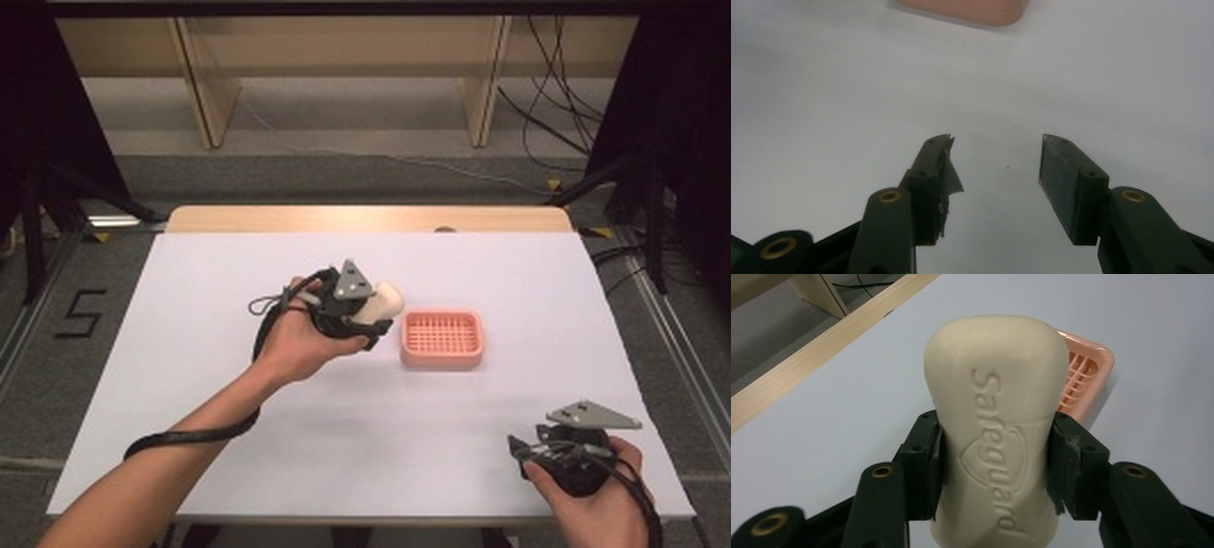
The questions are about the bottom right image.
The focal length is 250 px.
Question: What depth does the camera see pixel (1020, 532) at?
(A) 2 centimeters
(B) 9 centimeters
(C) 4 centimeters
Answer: B

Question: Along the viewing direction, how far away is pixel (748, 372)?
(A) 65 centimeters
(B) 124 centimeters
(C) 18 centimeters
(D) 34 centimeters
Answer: B

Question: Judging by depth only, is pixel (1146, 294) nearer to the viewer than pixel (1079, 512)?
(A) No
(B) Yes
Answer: A

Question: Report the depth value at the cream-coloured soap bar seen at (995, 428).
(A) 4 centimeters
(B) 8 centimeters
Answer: B

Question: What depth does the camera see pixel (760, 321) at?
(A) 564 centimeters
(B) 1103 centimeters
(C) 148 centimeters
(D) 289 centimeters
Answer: C

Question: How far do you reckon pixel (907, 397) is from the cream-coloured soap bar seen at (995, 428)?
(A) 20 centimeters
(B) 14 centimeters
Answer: A

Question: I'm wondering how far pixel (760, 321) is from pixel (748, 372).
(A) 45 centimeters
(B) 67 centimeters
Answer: A

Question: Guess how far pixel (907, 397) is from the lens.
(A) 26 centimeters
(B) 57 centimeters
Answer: A

